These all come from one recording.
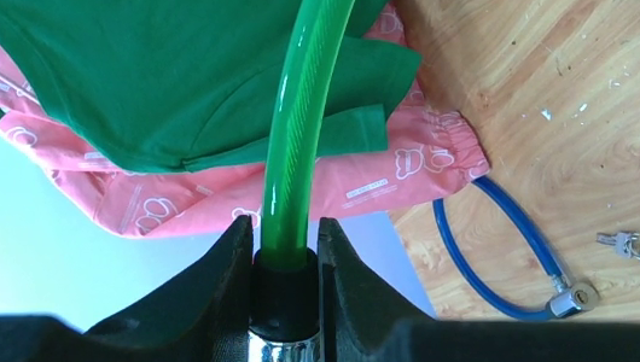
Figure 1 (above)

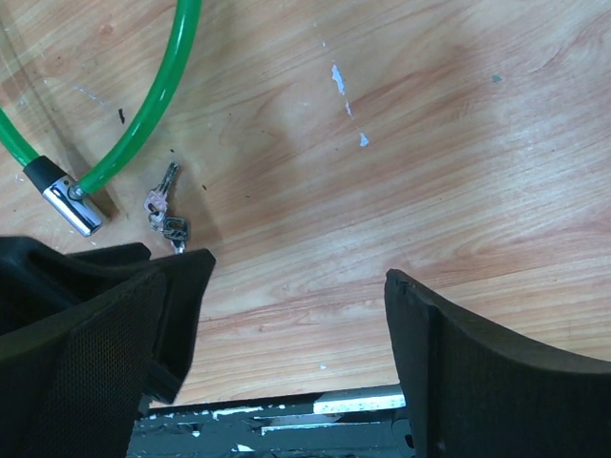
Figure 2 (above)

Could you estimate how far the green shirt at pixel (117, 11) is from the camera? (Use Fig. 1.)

~44.8 centimetres.

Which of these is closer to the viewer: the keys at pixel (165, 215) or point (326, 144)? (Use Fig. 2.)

Point (326, 144).

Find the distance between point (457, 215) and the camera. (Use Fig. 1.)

~64.7 centimetres.

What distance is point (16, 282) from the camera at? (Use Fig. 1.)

~83.9 centimetres.

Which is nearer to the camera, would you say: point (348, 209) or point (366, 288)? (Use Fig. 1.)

Point (366, 288).

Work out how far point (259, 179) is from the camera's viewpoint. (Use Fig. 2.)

~23.7 centimetres.

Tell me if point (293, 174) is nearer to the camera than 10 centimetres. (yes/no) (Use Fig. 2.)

No.

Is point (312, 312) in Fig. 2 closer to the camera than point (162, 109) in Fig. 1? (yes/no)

Yes.

